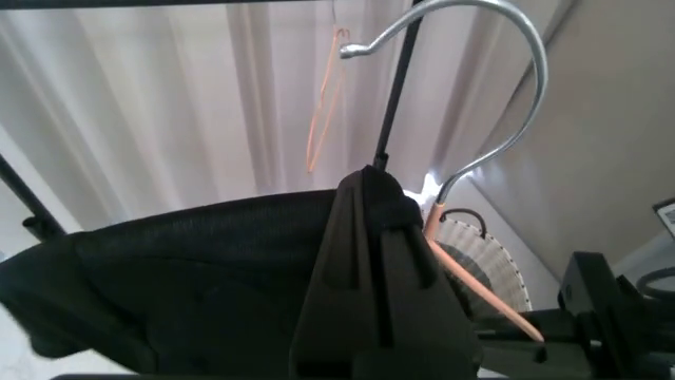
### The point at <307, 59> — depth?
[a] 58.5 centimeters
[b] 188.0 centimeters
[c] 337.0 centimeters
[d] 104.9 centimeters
d

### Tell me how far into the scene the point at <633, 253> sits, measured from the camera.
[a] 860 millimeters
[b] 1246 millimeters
b

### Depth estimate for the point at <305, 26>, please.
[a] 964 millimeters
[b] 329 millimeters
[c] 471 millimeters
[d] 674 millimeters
a

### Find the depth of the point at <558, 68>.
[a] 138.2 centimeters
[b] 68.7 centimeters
a

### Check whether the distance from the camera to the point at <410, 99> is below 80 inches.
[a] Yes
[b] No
a

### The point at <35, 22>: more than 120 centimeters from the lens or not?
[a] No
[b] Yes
a

